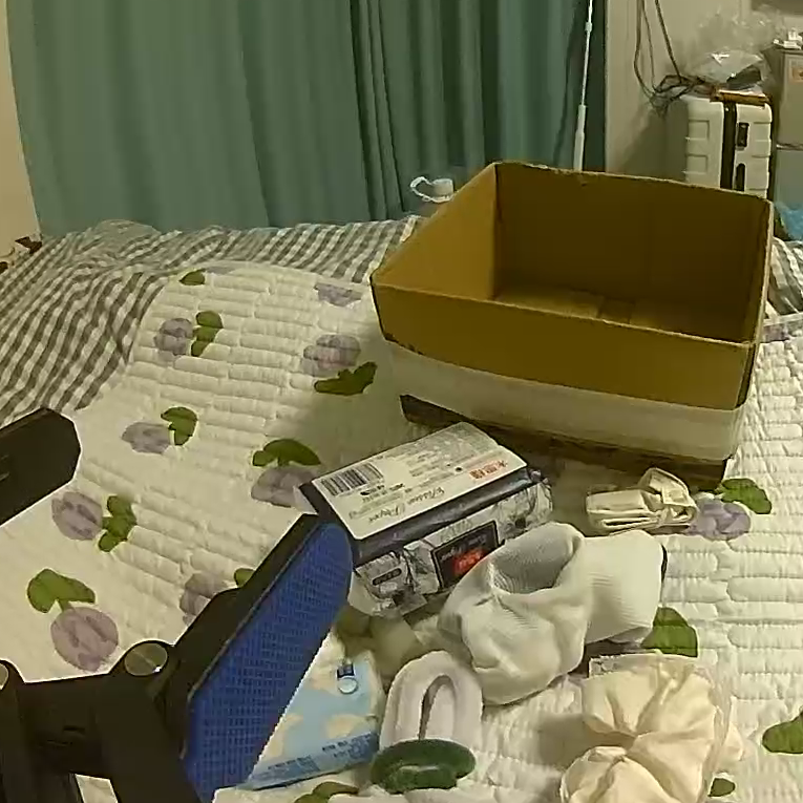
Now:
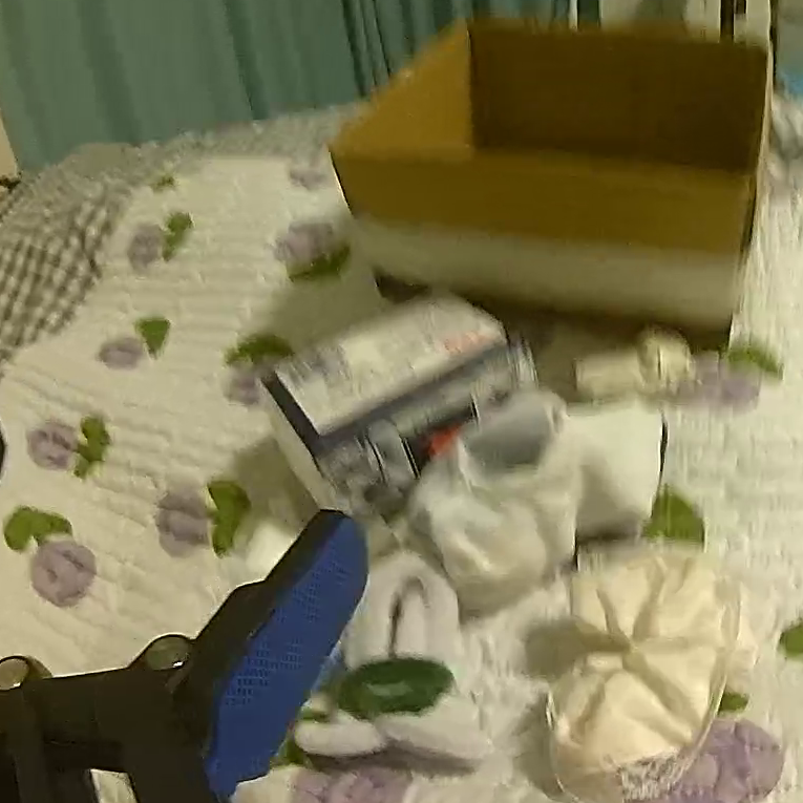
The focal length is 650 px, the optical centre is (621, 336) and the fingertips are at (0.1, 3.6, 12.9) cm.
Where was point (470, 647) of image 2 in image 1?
[488, 738]
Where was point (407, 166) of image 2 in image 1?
[439, 301]
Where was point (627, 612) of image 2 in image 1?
[632, 710]
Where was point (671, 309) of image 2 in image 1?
[673, 446]
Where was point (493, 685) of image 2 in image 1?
[508, 772]
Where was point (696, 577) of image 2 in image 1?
[693, 682]
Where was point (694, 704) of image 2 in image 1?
[689, 787]
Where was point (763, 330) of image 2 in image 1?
[755, 464]
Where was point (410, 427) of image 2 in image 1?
[440, 543]
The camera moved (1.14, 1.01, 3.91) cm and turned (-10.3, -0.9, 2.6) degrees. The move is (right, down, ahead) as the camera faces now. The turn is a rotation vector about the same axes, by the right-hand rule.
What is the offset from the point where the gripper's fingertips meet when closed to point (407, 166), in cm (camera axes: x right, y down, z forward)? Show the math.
Same point in image 1: (439, 301)
Lens distortion: too large to triangulate
Estimated depth ≈ 29.8 cm
Right of the camera ≈ -10.4 cm
Down from the camera ≈ -8.3 cm
From the fingertips = (right, down, depth) - fingertips = (-10.4, -8.3, 29.8) - (0.1, 3.6, 12.9) = (-10.5, -11.9, 16.9) cm
Is that point where the fingertips would close? no
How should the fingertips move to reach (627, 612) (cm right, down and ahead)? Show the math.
Same point in image 1: (632, 710)
Lens distortion: too large to triangulate
Estimated depth ≈ 19.8 cm
Right of the camera ≈ 0.2 cm
Down from the camera ≈ 9.0 cm
From the fingertips = (right, down, depth) - fingertips = (0.2, 9.0, 19.8) - (0.1, 3.6, 12.9) = (0.1, 5.4, 6.9) cm
Is that point where the fingertips would close? no
